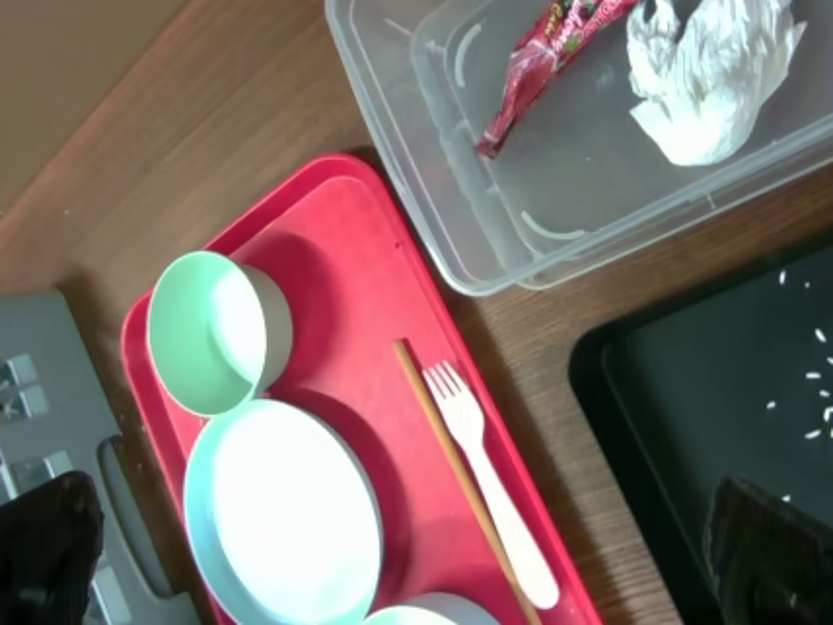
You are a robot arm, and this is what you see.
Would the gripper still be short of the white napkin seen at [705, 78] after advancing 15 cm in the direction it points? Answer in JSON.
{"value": true}
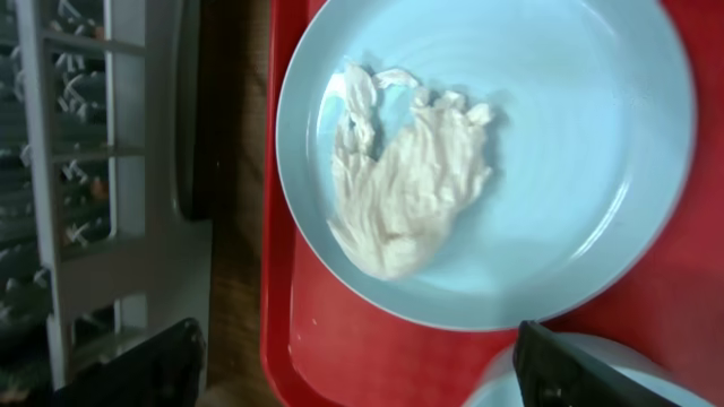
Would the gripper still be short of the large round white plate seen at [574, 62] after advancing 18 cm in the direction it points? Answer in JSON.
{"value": false}
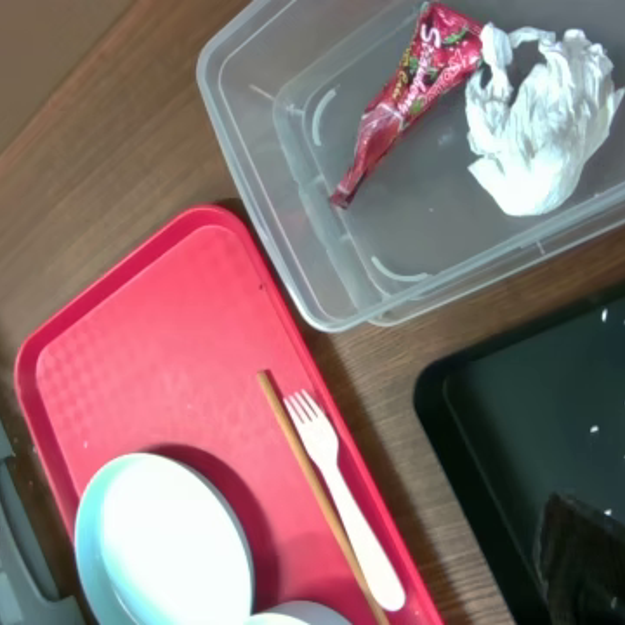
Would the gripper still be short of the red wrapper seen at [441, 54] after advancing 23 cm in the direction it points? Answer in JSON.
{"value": true}
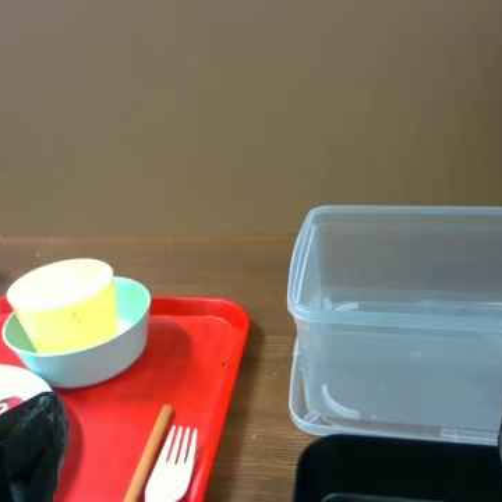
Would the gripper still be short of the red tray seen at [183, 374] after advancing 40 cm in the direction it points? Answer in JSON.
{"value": false}
